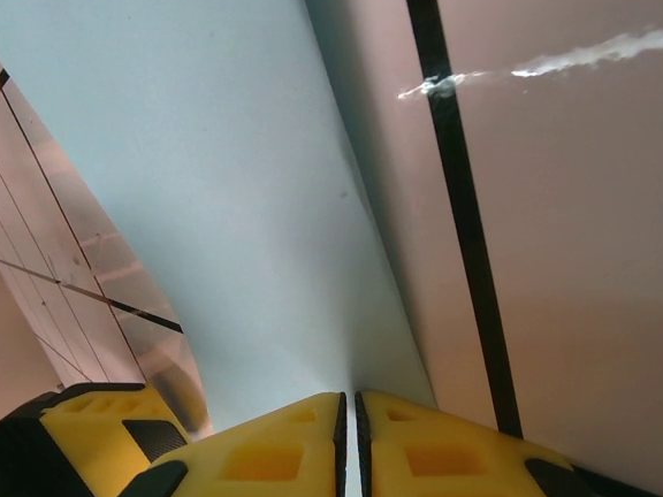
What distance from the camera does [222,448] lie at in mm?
69

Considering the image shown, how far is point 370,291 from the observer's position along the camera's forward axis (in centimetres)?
7.6

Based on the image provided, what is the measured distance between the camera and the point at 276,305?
0.331 ft

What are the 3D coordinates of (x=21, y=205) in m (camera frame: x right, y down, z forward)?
(-0.179, -0.025, 0.265)

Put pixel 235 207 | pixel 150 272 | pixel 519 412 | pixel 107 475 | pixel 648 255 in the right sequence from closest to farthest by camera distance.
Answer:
pixel 648 255 < pixel 519 412 < pixel 235 207 < pixel 150 272 < pixel 107 475

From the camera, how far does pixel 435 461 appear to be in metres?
0.070

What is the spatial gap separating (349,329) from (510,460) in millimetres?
34

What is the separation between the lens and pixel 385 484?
0.059 m

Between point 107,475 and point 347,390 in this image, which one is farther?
point 107,475

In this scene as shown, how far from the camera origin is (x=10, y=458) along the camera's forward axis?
185 millimetres

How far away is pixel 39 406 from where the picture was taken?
0.627ft

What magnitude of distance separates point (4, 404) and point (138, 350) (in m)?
0.565

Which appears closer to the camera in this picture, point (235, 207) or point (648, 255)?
point (648, 255)

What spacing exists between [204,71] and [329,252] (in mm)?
39

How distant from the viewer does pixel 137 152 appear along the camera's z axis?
116 millimetres

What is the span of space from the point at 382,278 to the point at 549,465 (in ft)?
0.114

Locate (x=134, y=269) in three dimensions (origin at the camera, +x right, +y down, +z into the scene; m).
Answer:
(-0.071, 0.008, 0.166)

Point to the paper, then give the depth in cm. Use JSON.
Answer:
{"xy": [208, 173], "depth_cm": 9.6}
